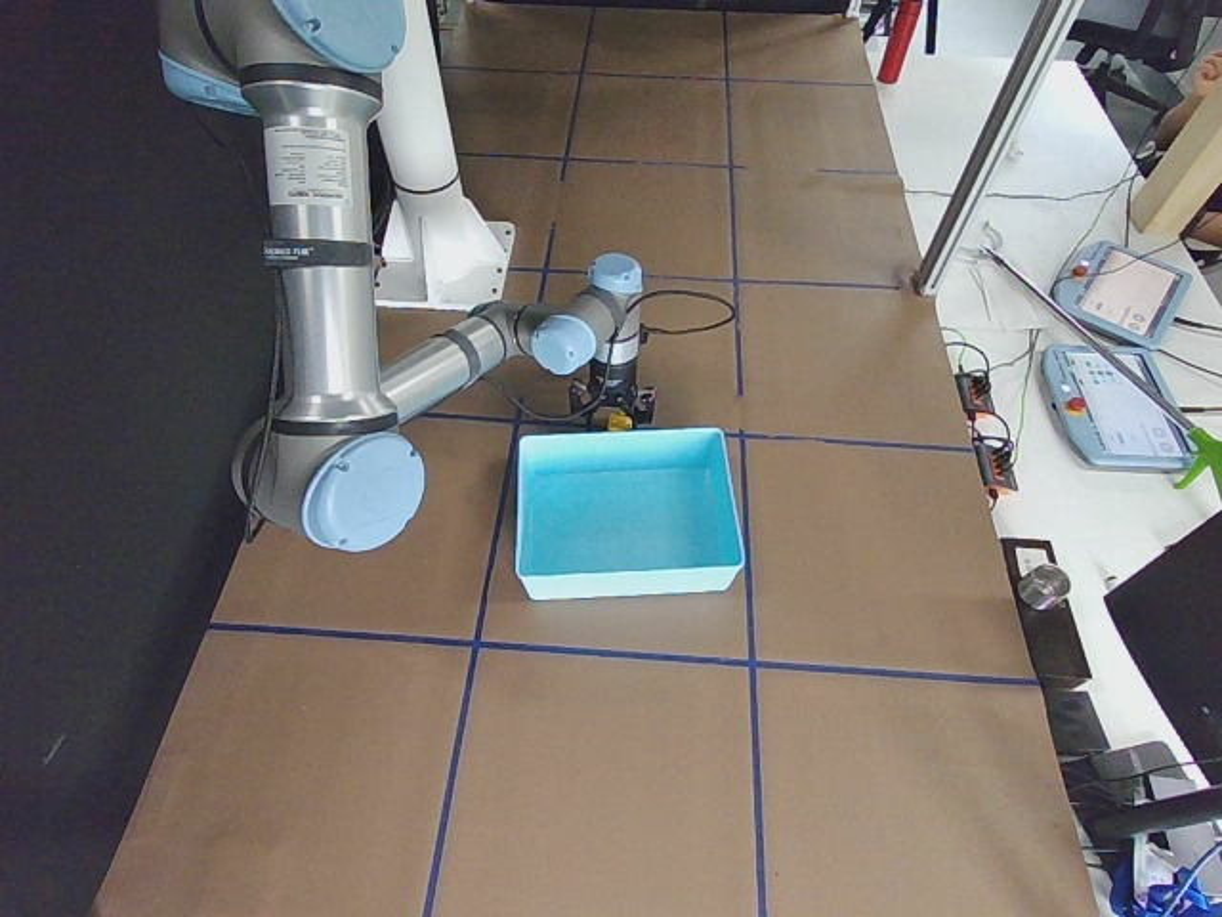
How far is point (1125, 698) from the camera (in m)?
1.080
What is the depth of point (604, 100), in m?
1.875
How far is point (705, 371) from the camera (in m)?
1.327
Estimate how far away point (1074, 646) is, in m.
1.061
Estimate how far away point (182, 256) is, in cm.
103.8
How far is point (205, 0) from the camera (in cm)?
59.2
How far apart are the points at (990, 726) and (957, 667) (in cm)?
8.3
